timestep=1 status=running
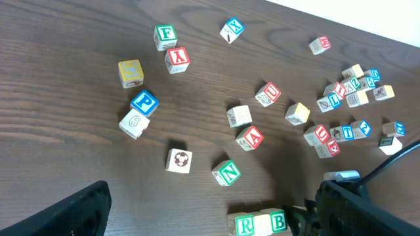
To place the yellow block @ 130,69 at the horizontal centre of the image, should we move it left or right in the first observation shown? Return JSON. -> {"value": "right"}
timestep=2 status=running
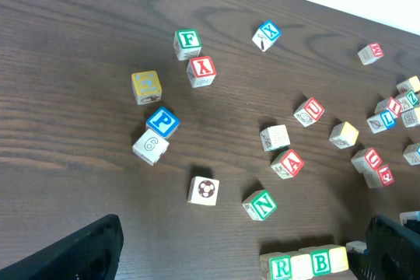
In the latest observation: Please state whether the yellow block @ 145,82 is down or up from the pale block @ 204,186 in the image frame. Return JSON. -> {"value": "up"}
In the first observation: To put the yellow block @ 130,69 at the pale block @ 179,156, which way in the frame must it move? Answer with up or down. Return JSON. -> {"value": "down"}
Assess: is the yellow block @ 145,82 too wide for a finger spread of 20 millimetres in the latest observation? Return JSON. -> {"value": true}
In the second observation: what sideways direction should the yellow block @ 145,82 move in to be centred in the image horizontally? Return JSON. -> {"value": "right"}
